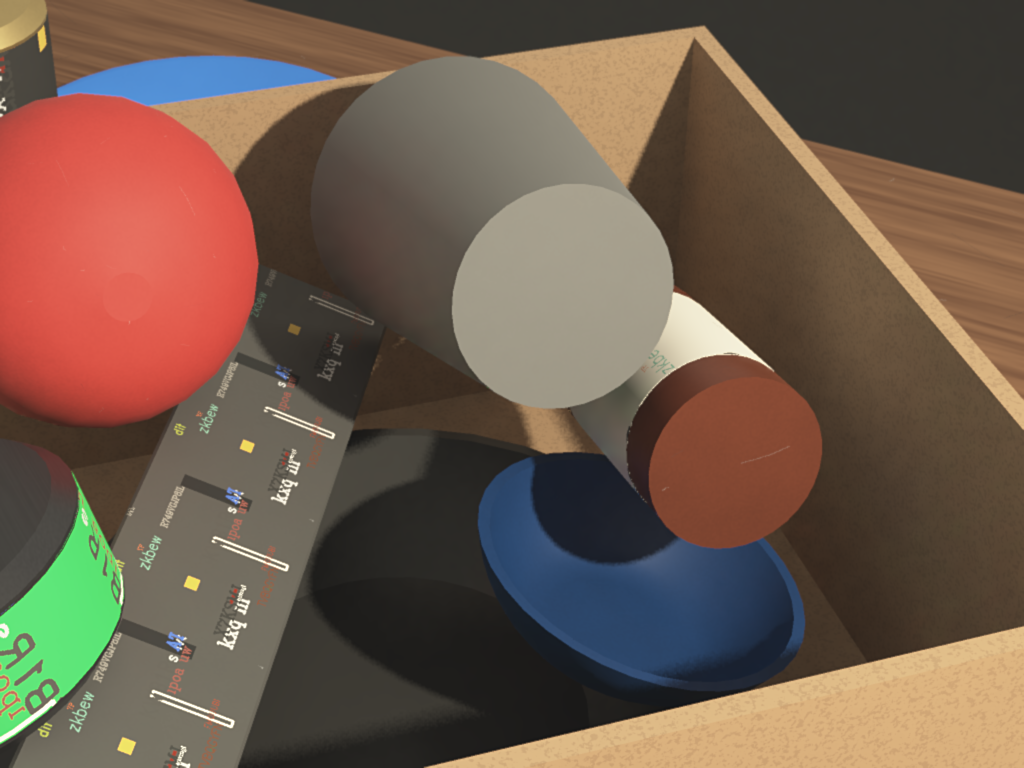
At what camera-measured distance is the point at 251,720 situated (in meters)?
0.455

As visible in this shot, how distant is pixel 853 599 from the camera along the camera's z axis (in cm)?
57.8

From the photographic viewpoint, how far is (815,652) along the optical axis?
579mm

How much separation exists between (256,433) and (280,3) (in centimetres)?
247.6

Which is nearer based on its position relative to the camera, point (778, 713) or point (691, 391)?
point (778, 713)

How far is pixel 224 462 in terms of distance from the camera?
1.679 ft

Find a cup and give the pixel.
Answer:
[490,233]

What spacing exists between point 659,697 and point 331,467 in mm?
101

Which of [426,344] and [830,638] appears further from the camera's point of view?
[830,638]

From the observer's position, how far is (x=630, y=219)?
483mm

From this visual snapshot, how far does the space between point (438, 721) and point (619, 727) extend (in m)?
0.151

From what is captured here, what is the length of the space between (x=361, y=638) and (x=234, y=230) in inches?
4.93

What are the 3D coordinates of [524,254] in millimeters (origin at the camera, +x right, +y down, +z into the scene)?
(3, -29, 478)

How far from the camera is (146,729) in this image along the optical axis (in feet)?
1.450

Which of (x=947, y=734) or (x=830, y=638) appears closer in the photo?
(x=947, y=734)

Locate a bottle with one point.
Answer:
[708,434]

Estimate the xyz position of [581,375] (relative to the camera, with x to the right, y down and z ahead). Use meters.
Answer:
(0.016, -0.002, 0.493)

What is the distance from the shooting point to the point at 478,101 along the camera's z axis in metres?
0.523

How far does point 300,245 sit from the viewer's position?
24.16 inches
